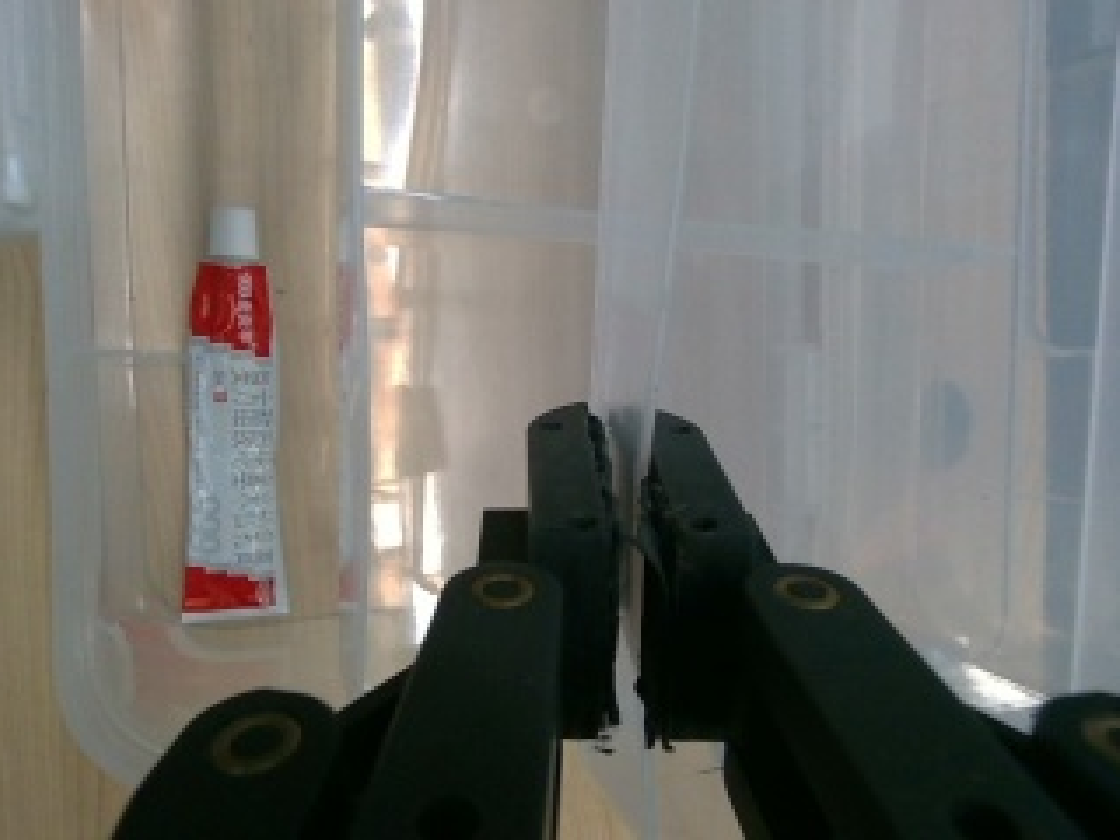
Quick one: is the red tube under 4 cm wide? Yes or no?

yes

Along whichever side is longest, how long is the red tube? Tell me briefly.

It measures roughly 13.4 cm.

